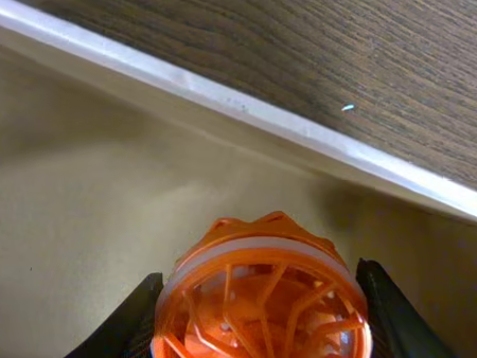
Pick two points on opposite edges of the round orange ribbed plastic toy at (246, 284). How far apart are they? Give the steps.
Physical size ≈ 4.5 cm
Edge pixels: (166, 284), (356, 284)
Size in the image = 356 - 166 = 190 px
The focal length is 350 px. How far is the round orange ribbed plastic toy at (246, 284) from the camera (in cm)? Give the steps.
Distance from the camera = focal length * physical size / size in the image = 350 * 4.5 / 190 = 8.3 cm
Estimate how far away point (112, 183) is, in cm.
14.9
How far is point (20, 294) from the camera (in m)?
0.15
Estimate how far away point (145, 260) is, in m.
0.15
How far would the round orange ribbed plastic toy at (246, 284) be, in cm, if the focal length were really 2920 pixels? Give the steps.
Distance from the camera = focal length * physical size / size in the image = 2920 * 4.5 / 190 = 69.2 cm
